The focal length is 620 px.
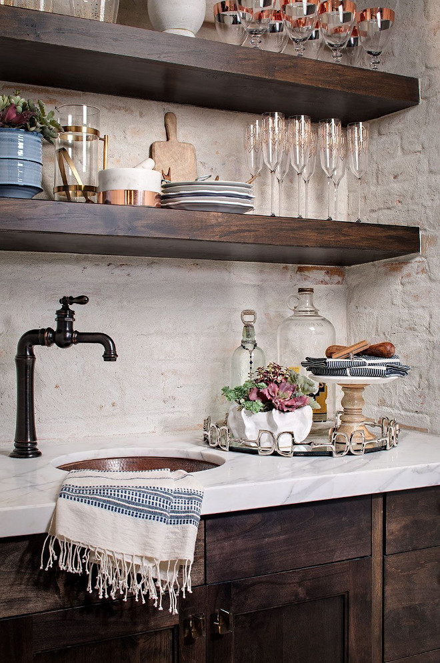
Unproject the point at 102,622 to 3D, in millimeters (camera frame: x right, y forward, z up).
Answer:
(-221, 1172, -547)

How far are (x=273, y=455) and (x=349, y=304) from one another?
761 mm

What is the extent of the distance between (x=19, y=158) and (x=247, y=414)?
820 millimetres

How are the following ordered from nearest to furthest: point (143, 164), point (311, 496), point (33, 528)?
point (33, 528), point (311, 496), point (143, 164)

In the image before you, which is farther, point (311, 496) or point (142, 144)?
point (142, 144)

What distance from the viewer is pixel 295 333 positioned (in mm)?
1924

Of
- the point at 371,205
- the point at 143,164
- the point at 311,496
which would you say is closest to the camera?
the point at 311,496

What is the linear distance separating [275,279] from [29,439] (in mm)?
923

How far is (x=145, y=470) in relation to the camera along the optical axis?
1644 millimetres

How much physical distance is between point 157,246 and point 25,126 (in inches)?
17.1

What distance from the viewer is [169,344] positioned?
1.88m

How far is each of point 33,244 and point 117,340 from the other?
0.38 metres

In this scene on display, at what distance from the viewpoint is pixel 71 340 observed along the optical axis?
1526mm

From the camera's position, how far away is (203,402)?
6.30ft

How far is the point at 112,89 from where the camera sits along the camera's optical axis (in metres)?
1.74

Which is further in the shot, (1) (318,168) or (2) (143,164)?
(1) (318,168)

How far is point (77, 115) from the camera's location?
1571 mm

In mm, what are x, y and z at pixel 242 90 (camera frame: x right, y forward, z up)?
(63, 1750, 678)

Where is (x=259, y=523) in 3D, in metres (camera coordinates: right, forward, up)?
(0.08, 1.30, -0.40)

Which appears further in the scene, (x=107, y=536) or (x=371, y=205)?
(x=371, y=205)

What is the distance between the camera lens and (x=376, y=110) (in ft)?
6.28

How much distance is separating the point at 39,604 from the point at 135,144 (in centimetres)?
125

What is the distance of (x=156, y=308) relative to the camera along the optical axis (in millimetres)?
1856
